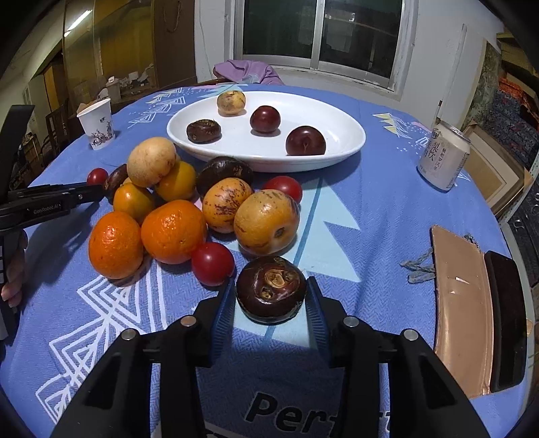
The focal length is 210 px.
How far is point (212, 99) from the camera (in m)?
0.288
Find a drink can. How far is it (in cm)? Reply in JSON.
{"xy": [438, 148], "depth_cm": 19.0}
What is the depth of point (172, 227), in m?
0.113
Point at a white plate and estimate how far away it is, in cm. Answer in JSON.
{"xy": [262, 149], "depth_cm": 22.5}
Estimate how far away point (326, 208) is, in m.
0.180
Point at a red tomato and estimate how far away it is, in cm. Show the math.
Location: (212, 260)
Edges: (196, 277), (228, 249)
Size in pixels = √((228 - 196)² + (277 - 249)²) = 43 px
Real size ≈ 2.5 cm
Distance = focal length × real size / size in pixels = 210 × 2.5 / 43 = 12.2 cm
